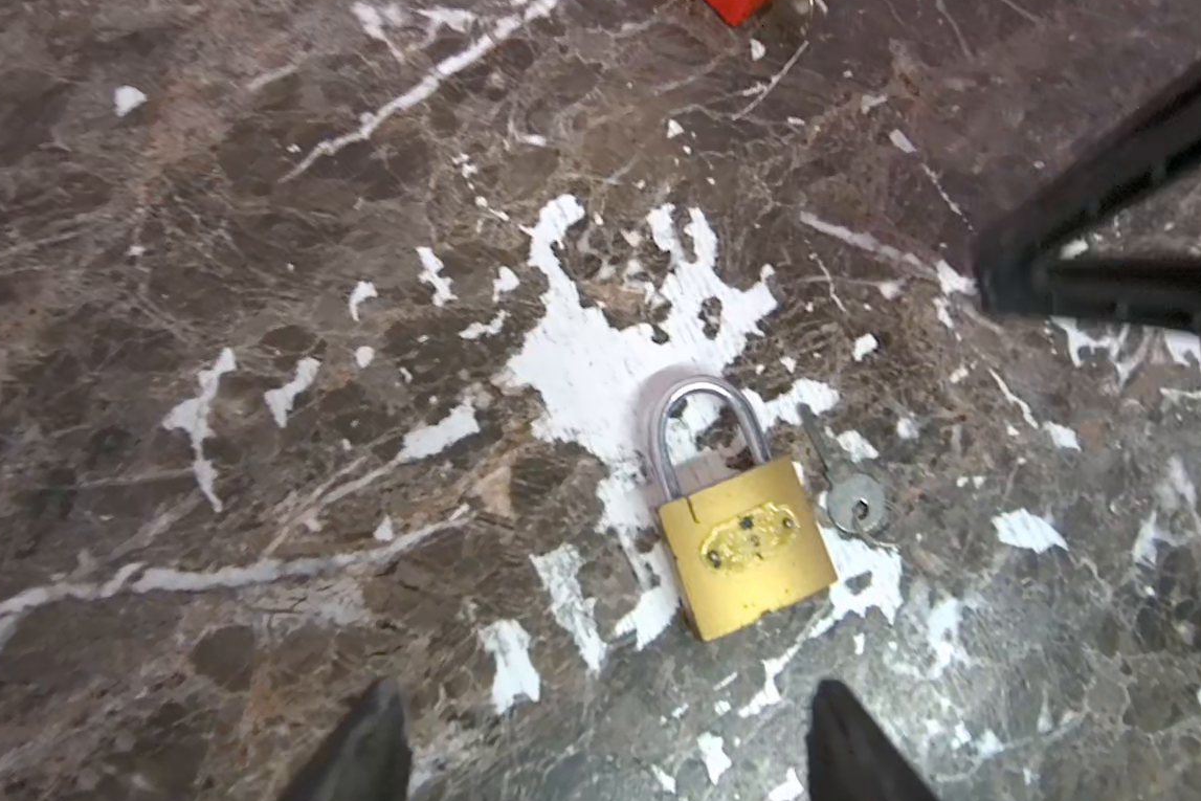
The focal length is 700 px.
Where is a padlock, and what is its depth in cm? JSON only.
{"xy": [750, 552], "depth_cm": 21.3}
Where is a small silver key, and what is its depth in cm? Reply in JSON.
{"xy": [854, 495], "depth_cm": 24.1}
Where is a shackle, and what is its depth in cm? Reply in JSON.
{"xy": [702, 382], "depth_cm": 23.2}
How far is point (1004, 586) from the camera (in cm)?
24.2
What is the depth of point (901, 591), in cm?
23.6
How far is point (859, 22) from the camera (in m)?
0.30
